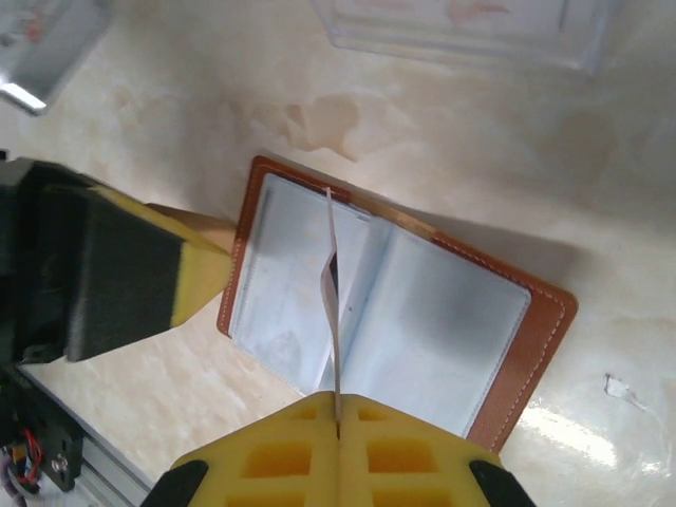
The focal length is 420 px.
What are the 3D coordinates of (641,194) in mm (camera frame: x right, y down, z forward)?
(102, -21, 138)

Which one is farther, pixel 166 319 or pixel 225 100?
pixel 225 100

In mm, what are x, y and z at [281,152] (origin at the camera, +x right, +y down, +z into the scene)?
(-28, -52, 206)

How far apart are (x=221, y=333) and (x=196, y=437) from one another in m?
0.09

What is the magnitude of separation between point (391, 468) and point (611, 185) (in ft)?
0.41

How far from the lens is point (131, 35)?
0.803ft

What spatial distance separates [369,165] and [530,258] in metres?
0.08

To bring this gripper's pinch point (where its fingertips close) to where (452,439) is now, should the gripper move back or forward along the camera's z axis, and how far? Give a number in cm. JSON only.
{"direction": "back", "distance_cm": 2.4}

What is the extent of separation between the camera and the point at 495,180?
15.9 centimetres

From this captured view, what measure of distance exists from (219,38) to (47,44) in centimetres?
11.2

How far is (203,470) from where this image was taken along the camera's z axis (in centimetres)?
6.1

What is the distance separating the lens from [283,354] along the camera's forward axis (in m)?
0.21

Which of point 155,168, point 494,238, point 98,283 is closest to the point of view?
point 98,283

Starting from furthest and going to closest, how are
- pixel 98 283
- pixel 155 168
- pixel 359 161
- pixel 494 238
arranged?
1. pixel 155 168
2. pixel 359 161
3. pixel 494 238
4. pixel 98 283

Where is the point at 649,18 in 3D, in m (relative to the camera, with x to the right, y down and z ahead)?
(0.098, -0.075, 0.130)

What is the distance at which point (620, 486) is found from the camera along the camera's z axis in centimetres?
15.5

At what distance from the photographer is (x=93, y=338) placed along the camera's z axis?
0.15m

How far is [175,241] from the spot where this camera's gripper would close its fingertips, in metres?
0.09

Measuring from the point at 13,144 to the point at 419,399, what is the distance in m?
0.37

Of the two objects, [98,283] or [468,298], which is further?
[468,298]

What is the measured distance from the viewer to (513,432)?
0.562 ft

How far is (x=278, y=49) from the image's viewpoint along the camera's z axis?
7.76 inches

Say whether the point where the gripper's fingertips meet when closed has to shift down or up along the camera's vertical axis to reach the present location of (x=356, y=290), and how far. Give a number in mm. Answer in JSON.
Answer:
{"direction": "up", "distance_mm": 21}

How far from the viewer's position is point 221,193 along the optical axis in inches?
9.03

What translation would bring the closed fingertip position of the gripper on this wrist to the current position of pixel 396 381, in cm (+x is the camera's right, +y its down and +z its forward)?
(2.5, 1.9, 8.8)

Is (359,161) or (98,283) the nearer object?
(98,283)

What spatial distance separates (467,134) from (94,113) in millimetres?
244
